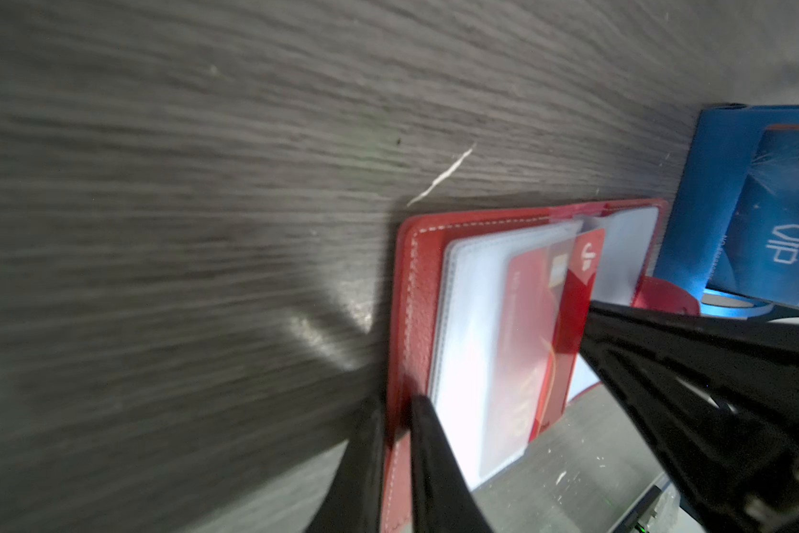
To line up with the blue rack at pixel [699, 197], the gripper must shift right.
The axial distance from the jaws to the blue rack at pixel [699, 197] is 97 millimetres.
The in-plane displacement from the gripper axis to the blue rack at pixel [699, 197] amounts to 167 millimetres right and 29 millimetres up.
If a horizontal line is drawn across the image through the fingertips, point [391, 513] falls below it.
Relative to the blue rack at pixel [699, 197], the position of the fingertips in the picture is lower.
